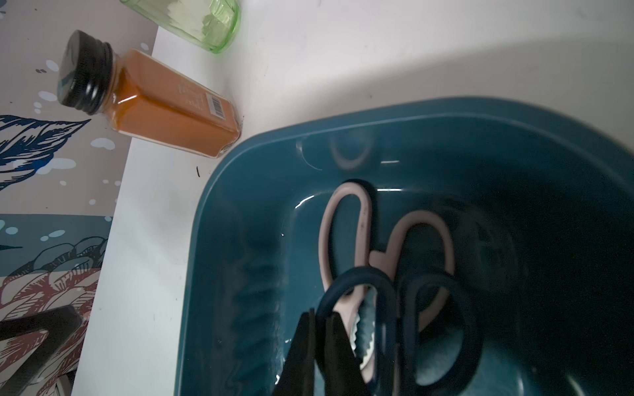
Prompt: Estimate depth: the spot at (x=138, y=382). A rough figure will do.
Response: 238 millimeters

Prompt: Give me the range from the camera to the spot at (x=288, y=327). A rough figure will do.
Response: 150 millimeters

Prompt: the depth at the spot at (x=198, y=240)? A rough figure will do.
Response: 112 millimeters

